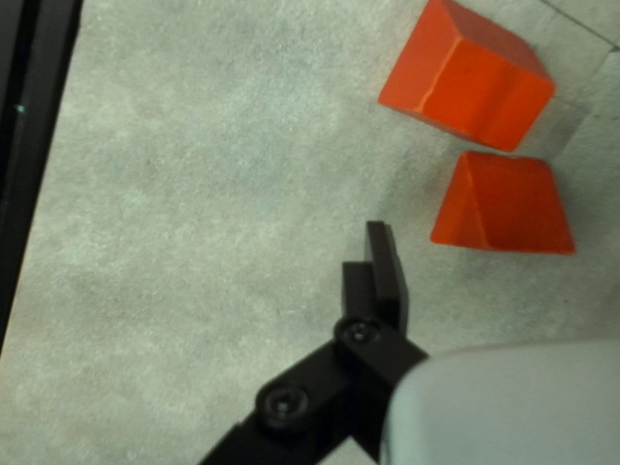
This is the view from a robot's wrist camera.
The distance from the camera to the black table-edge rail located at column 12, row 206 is 17.8 centimeters.
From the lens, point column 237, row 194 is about 18.9 centimeters away.
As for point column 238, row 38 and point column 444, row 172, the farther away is point column 444, row 172.
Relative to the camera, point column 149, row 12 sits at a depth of 15.1 centimeters.
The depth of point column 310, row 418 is 9.4 centimeters.
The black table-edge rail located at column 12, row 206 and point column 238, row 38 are 9.9 centimeters apart.
